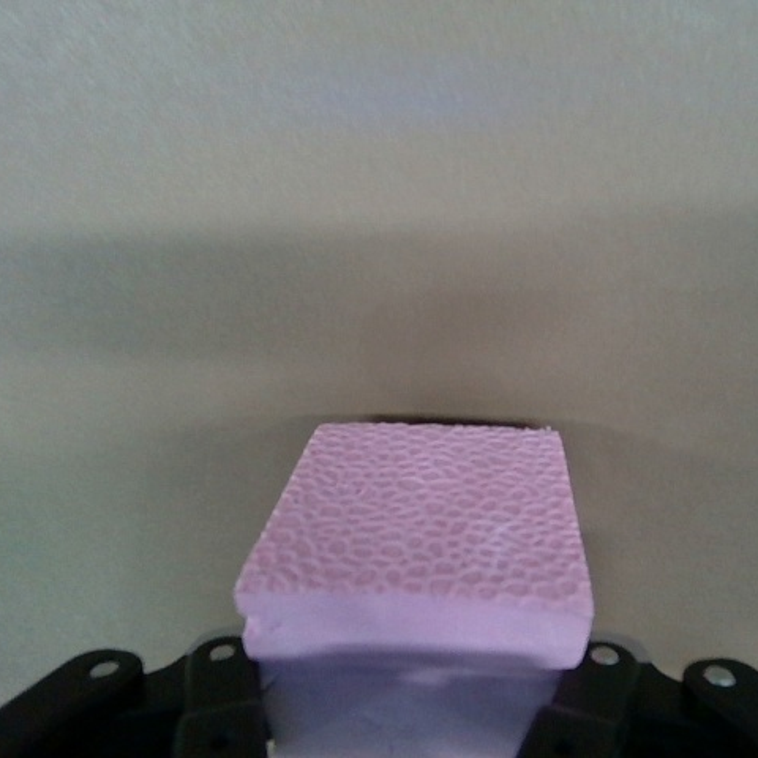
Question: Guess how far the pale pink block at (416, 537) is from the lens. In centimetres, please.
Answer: 11.2 cm

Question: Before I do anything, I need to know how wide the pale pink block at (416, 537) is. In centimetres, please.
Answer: 5.9 cm

